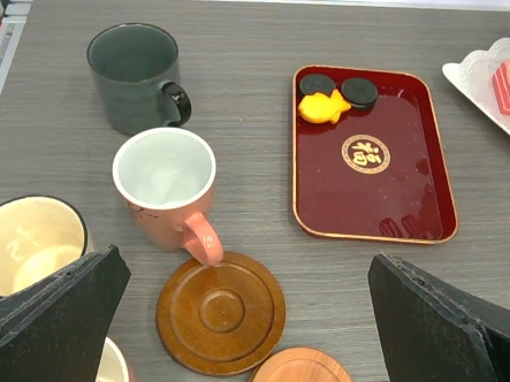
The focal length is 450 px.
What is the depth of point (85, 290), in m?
0.122
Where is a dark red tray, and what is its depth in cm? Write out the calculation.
Pixel: (390, 197)
Edge pixels: (292, 154), (442, 154)
Span in pixels = 442 - 292 = 150 px
Actual span ≈ 16.6 cm
Depth = focal length · actual span / span in pixels = 450 · 16.6 / 150 = 49.8 cm
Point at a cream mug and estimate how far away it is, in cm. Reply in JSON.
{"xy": [30, 236], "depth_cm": 37.7}
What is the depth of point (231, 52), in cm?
58.7
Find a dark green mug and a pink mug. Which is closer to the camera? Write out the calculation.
Dark green mug: at (132, 58), depth ≈ 49.2 cm
Pink mug: at (164, 170), depth ≈ 41.1 cm
Depths: 41.1 < 49.2
Closer: pink mug
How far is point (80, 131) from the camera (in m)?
0.500
